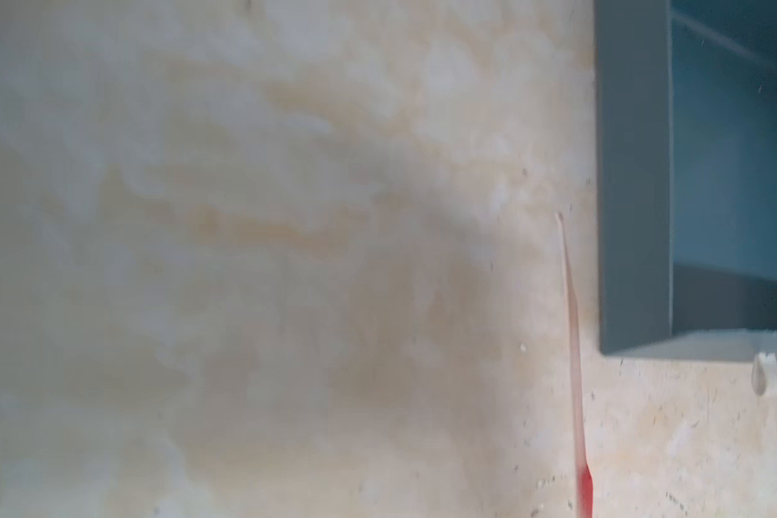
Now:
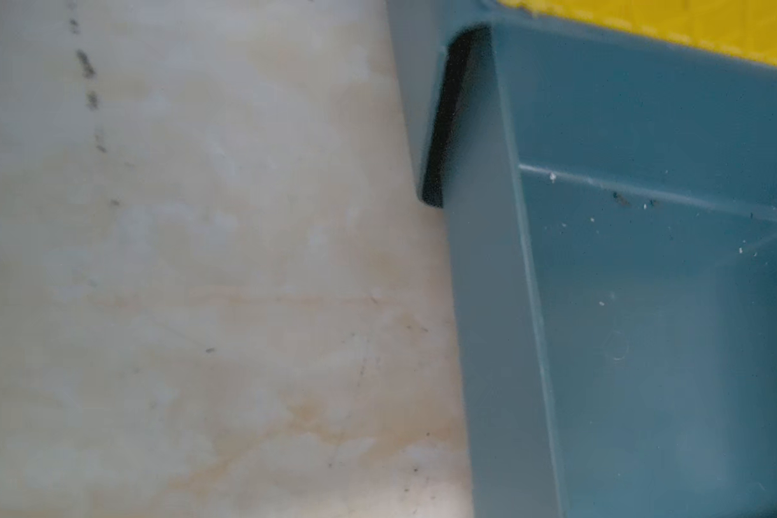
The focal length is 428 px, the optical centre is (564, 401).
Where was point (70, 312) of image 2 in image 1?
out of view
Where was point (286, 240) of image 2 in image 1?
out of view
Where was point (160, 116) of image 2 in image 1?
out of view
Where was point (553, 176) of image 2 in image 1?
out of view
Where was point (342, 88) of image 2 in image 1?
out of view
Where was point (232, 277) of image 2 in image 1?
out of view
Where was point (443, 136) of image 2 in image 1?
out of view
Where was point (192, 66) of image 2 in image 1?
out of view
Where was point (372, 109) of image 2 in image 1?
out of view
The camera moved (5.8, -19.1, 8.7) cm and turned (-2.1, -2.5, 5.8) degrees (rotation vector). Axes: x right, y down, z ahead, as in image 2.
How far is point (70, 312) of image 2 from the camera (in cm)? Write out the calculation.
Match in image 1: out of view, so can't triangulate
Depth by eye: about 10.4 cm
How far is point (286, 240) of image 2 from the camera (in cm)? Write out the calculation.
Match in image 1: out of view, so can't triangulate
Depth by eye: about 12.3 cm
